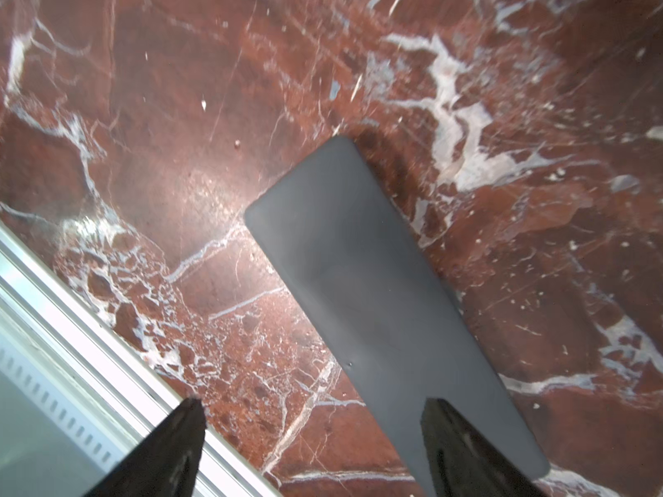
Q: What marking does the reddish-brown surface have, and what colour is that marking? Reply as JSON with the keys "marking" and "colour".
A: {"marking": "irregular marble-like veins", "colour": "whitish"}
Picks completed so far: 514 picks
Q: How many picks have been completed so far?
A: 514 picks have been completed so far.
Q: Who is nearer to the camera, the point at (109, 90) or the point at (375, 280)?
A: It's the point at (375, 280).
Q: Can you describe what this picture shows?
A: A flat, dark grey rectangular object with rounded corners lies on a reddish-brown marbled surface, with two black gripper fingers at the bottom and a pale metallic edge at the lower left.
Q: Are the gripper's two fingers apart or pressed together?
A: The gripper's two fingers are apart.
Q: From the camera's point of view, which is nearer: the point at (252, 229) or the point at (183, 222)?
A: The point at (252, 229), by the look of it.
